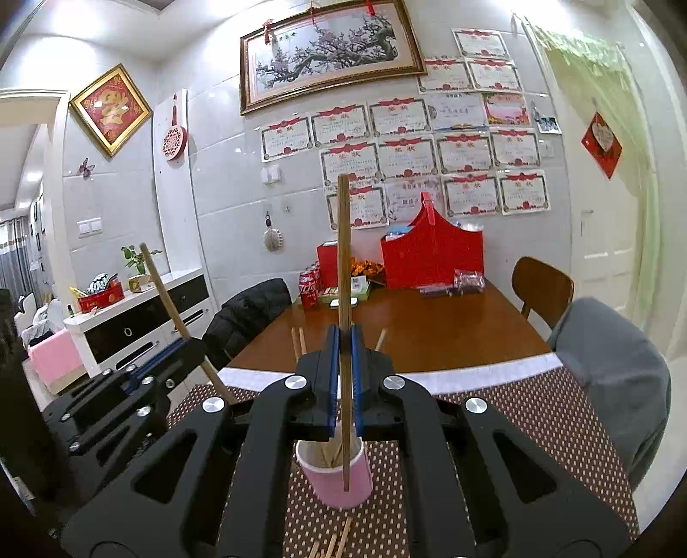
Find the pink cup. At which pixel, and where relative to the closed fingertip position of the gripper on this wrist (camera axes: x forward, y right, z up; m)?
[338, 483], offset (0.093, -0.009, -0.209)

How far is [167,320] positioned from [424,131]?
1576 mm

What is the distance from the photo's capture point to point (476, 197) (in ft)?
3.57

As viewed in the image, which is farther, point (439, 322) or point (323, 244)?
point (323, 244)

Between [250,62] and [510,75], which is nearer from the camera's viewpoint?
[510,75]

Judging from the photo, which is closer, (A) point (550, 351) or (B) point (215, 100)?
(A) point (550, 351)

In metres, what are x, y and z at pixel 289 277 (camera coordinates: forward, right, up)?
(1.379, -0.294, -0.070)

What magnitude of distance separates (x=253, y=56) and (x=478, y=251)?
1550 millimetres

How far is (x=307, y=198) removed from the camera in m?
1.26

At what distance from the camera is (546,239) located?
1.05m

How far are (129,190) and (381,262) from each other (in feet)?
5.18

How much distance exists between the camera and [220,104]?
48.10 inches

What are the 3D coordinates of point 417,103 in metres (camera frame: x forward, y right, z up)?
(1.038, 0.336, 0.745)

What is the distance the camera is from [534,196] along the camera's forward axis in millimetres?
1017

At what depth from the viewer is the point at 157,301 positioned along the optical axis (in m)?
1.10

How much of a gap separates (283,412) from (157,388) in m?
0.09

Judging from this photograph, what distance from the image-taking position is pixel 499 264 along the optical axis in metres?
1.13

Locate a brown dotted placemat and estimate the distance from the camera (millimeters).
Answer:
[515,412], 330 millimeters

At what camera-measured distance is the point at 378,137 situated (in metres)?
1.12
